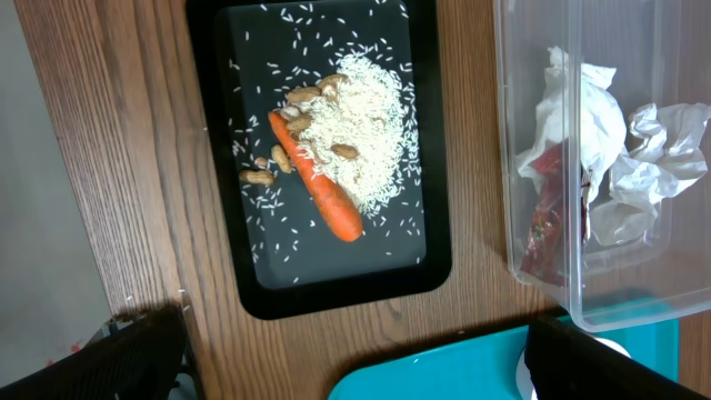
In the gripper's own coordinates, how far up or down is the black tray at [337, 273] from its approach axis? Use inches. down by 5.6
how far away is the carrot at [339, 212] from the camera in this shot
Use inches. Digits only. 12.2
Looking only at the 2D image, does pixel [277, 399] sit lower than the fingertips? yes
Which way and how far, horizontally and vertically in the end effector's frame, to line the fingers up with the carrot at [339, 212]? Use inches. left by 0.6 / down by 2.9
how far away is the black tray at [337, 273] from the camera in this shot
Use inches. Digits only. 13.6
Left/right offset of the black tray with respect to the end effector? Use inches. left by 0.7
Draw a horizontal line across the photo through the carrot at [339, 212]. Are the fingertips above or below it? below
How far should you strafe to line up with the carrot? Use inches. left by 0.6
